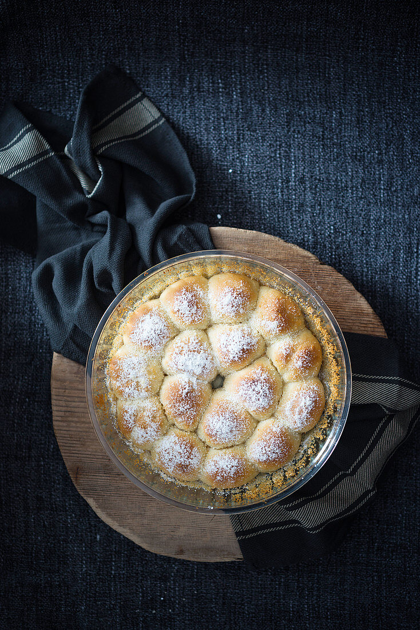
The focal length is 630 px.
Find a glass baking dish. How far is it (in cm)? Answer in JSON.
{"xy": [310, 441], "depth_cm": 66.5}
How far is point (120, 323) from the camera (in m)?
0.672
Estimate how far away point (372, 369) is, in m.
0.703
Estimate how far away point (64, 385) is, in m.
0.705
